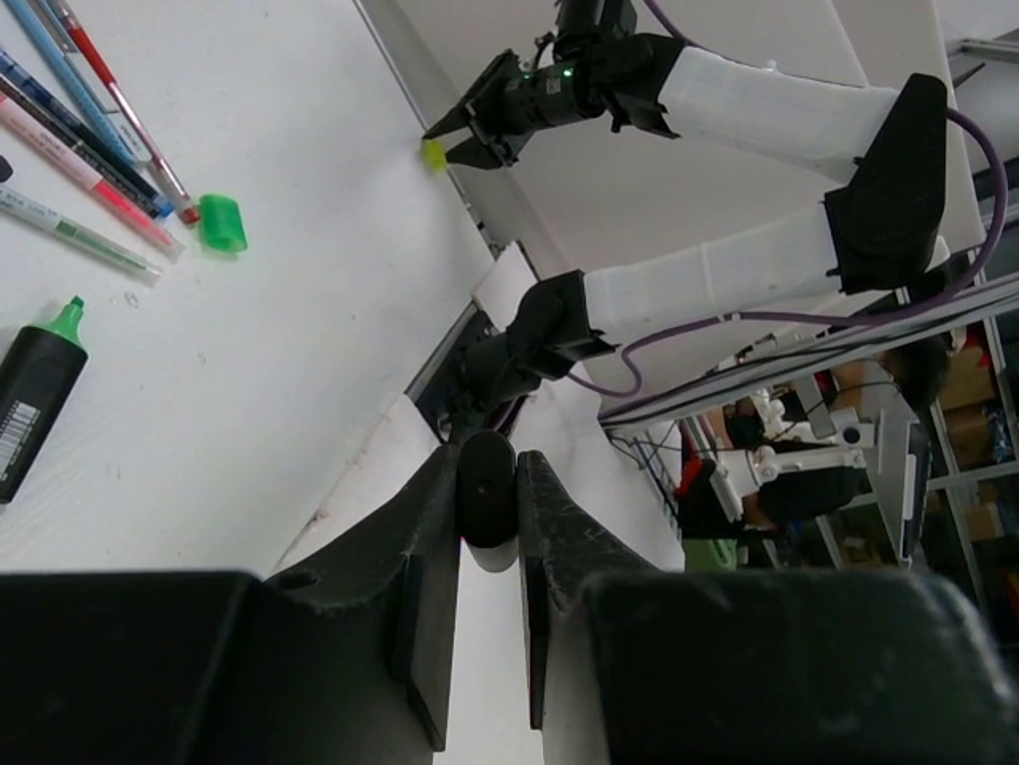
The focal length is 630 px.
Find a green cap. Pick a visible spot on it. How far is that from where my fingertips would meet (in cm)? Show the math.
Where the fingertips would meet: at (489, 459), depth ≈ 14.9 cm
Green cap: at (220, 227), depth ≈ 38.5 cm
Ahead = object depth − fingertip depth = 38.5 − 14.9 = 23.6 cm
Right of the fingertips ≈ -17.7 cm
Down from the fingertips ≈ -11.8 cm
Straight-line distance = √(ahead² + right² + down²) = √(23.6² + (-17.7)² + (-11.8)²) = 31.8 cm
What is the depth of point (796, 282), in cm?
45.7
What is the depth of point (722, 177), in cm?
77.6
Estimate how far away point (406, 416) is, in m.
0.510
